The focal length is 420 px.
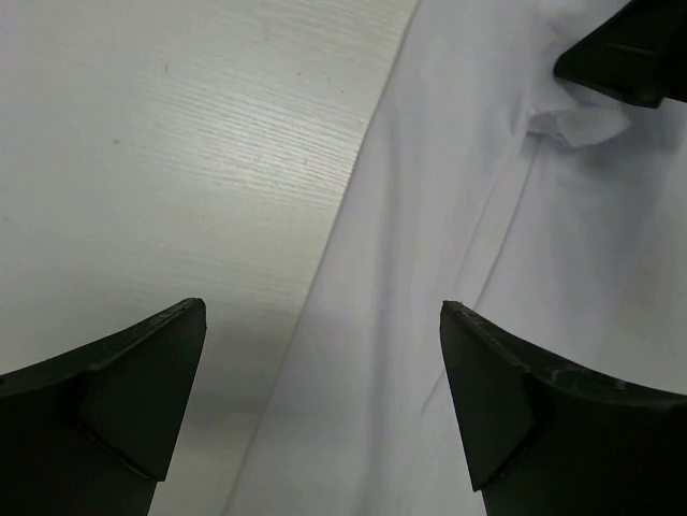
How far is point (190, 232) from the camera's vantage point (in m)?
0.26

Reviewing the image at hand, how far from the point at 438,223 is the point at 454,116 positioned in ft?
0.24

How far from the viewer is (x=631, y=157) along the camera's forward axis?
31.9 centimetres

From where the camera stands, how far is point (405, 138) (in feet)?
0.92

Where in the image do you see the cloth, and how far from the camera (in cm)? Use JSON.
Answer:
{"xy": [505, 247], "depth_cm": 30.2}

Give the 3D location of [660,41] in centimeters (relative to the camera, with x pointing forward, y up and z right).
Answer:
(21.5, 11.3, 16.7)

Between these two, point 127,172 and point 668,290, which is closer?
point 127,172

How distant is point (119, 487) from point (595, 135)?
1.107ft

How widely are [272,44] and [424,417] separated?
26.7 cm

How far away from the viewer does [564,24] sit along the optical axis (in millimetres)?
297

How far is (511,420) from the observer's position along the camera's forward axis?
88 mm

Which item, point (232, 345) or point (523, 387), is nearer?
point (523, 387)

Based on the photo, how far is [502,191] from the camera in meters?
0.30

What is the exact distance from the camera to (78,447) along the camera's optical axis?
7.9 centimetres

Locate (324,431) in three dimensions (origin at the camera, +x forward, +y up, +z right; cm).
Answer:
(28.4, -11.4, -0.7)

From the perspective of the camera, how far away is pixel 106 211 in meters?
0.24

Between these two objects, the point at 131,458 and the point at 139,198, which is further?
the point at 139,198

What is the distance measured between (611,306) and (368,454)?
219mm
